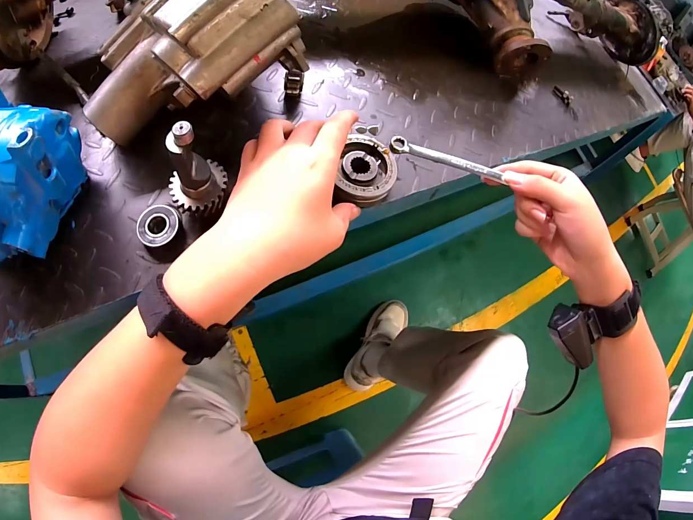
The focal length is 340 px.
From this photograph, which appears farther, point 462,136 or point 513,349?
point 513,349

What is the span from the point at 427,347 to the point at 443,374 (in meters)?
0.086

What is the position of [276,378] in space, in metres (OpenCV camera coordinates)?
(-0.188, 0.329, 0.890)

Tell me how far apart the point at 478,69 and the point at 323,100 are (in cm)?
29.0

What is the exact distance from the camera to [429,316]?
3.437ft

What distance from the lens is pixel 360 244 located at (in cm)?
90.2

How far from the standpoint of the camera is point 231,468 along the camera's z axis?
0.818 feet

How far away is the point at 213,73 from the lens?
0.202 meters

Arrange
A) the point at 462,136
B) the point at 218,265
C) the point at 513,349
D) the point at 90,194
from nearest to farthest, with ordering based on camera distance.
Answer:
1. the point at 218,265
2. the point at 90,194
3. the point at 462,136
4. the point at 513,349

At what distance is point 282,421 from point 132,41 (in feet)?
3.051

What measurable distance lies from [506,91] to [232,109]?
40.6 cm

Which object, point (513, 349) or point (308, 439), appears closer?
point (513, 349)

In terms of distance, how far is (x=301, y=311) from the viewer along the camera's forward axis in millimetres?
949

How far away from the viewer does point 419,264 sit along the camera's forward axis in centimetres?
110.7

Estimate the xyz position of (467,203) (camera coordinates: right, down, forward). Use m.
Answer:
(0.453, -0.205, 1.203)

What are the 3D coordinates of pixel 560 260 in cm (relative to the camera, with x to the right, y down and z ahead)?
(19.6, 0.2, 26.8)

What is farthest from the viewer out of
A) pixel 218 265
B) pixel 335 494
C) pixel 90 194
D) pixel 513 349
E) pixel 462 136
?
pixel 513 349

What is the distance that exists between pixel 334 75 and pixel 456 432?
1.759ft

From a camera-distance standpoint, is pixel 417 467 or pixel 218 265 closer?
pixel 218 265

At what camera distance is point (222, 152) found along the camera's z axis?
11.50 inches

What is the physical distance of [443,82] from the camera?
1.336ft

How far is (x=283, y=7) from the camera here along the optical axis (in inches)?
7.73

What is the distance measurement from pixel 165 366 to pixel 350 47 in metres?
0.434
